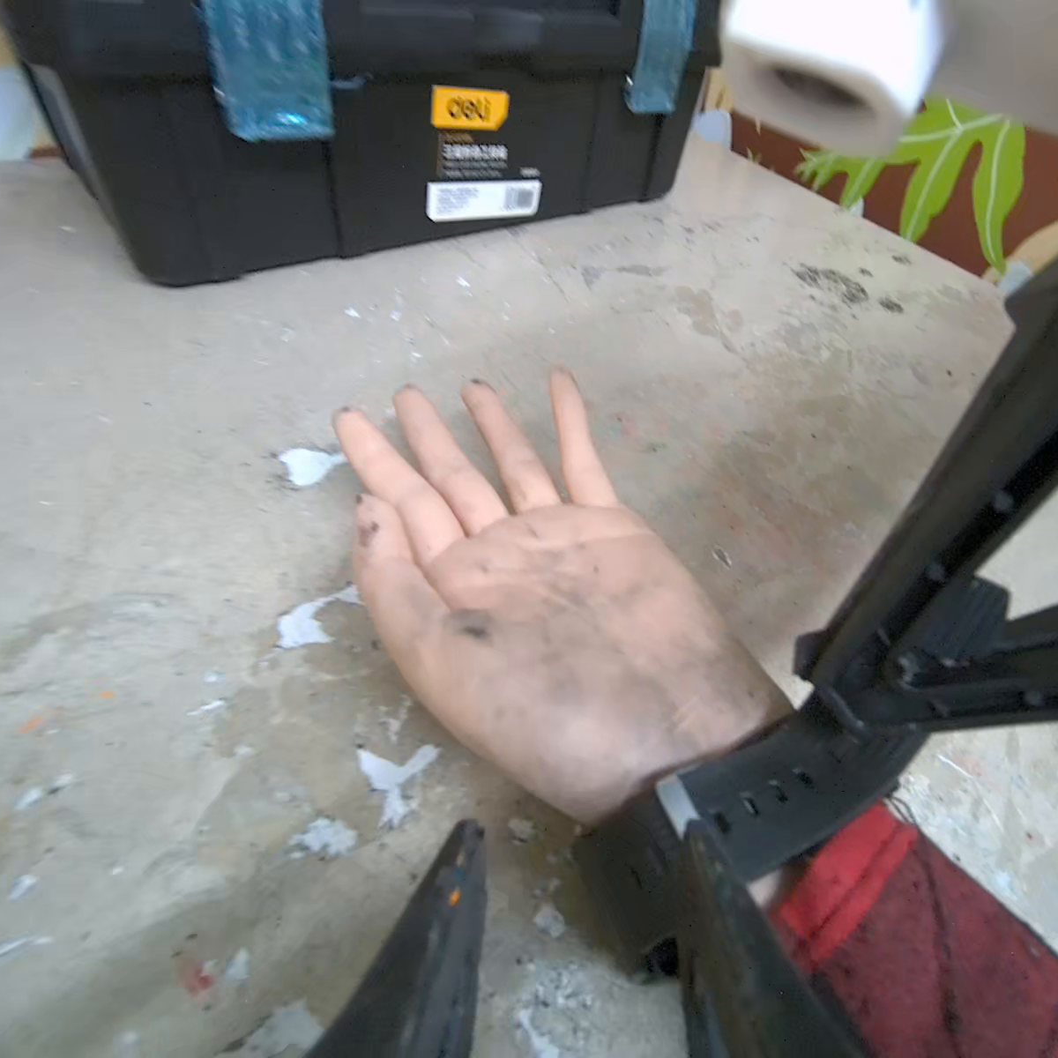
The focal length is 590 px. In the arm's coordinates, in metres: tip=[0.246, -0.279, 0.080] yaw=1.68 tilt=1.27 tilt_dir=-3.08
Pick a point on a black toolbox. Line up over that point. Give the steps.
Black toolbox: pixel (219, 207)
Where the gripper would land: (541, 966)
Offset right in the image ≈ -0.176 m
Offset up in the image ≈ 0.273 m
Image right, in the arm's axes = (cos(yaw), sin(yaw)) = (cos(1.68), sin(1.68)) = (-0.109, 0.994)
Image up, in the arm's axes = (-sin(yaw), cos(yaw)) = (-0.994, -0.109)
Move = offset right × image right + offset up × image up = -0.176 × (-0.109, 0.994) + 0.273 × (-0.994, -0.109) = (-0.252, -0.205) m
Goal = tip + move = (0.246, -0.279) + (-0.252, -0.205) = (-0.006, -0.484) m
Length of the move = √((-0.252)² + (-0.205)²) = 0.325 m
Lined up before the move (within 0.02 m)? 0.325 ≥ 0.02, so no
